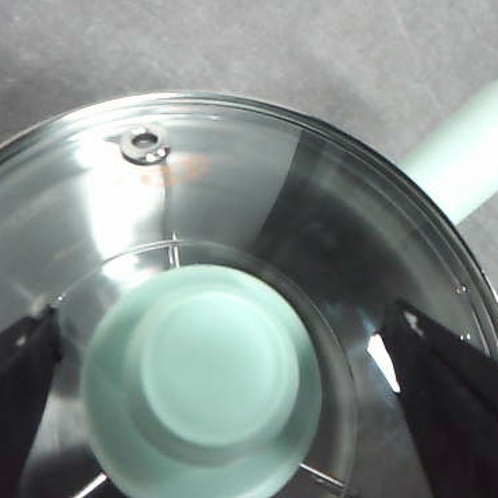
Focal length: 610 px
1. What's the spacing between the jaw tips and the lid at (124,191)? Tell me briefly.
The straight-line distance between the gripper tips and the lid at (124,191) is 7 cm.
